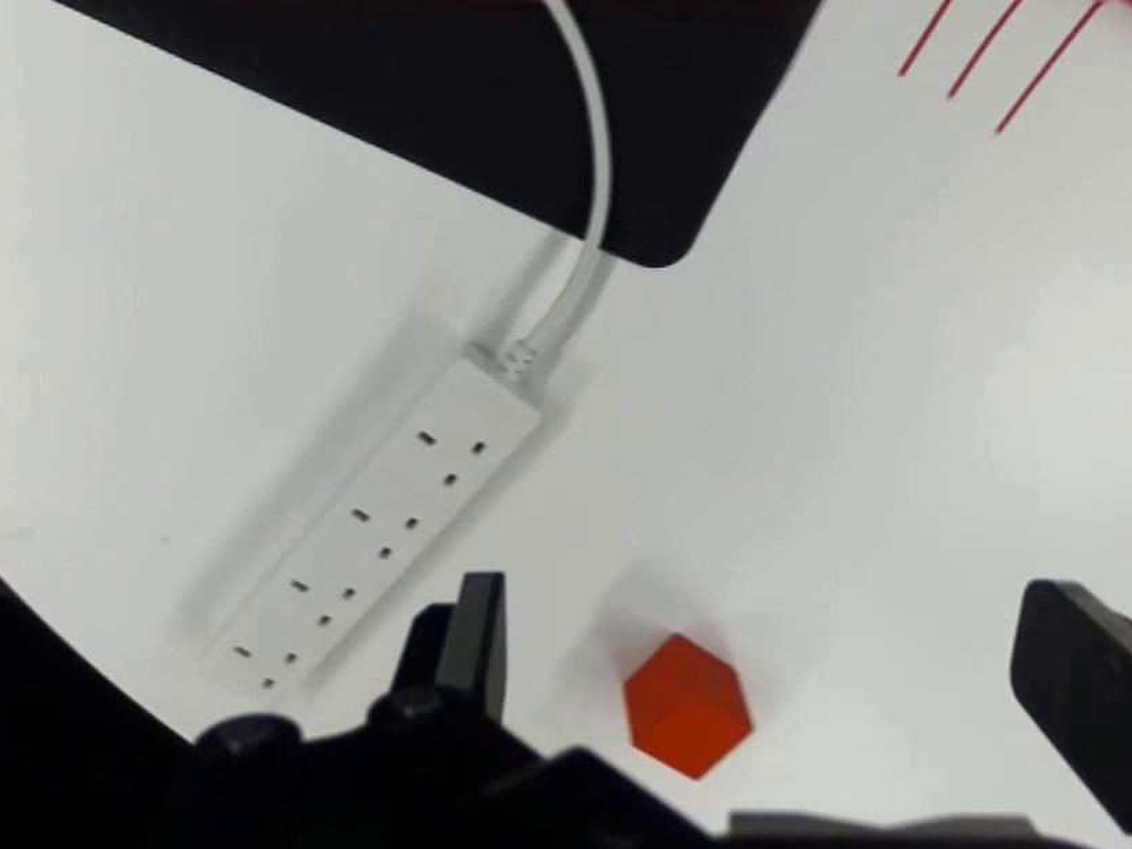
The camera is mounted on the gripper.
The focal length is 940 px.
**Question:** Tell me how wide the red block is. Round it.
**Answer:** ~7 cm

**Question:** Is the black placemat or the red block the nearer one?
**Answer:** the black placemat

